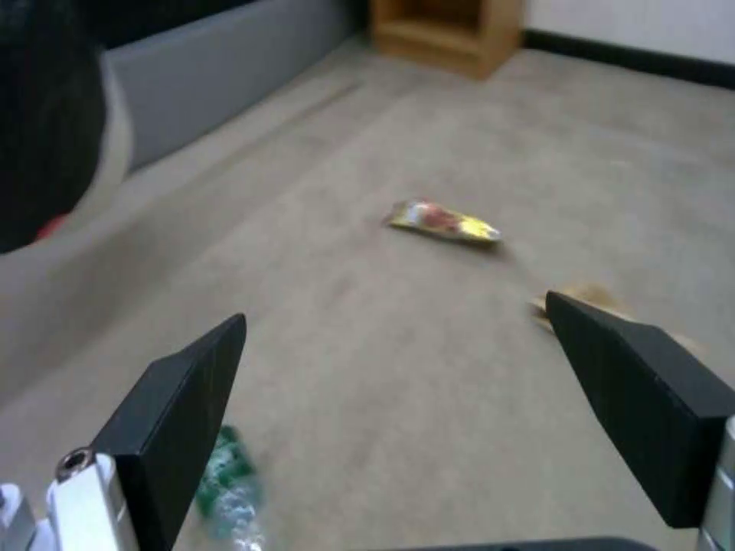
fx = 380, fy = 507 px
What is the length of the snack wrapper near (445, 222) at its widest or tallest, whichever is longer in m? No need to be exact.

0.19

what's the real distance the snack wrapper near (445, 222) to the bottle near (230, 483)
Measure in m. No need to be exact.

0.45

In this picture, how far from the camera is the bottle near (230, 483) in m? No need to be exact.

0.34

